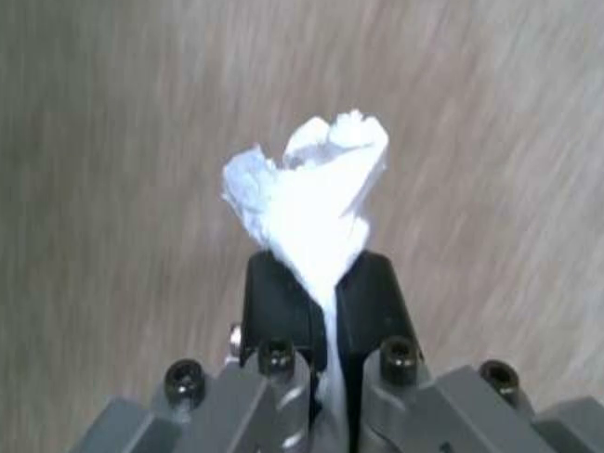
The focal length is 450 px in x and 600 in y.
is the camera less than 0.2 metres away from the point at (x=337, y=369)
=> Yes
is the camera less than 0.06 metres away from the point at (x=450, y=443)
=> No
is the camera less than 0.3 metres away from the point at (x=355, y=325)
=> Yes
